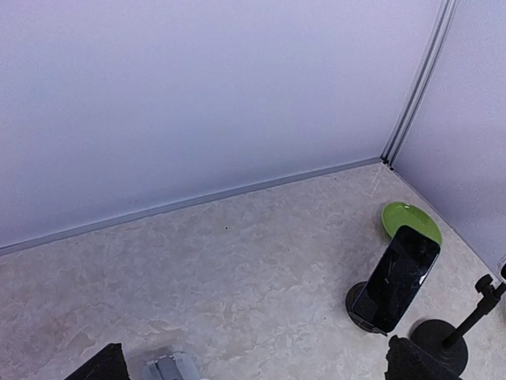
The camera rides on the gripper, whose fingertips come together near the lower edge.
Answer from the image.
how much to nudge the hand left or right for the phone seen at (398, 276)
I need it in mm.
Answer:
right 201
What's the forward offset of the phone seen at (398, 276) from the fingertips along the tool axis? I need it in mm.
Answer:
244
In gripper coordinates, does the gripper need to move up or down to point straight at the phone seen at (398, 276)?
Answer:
down
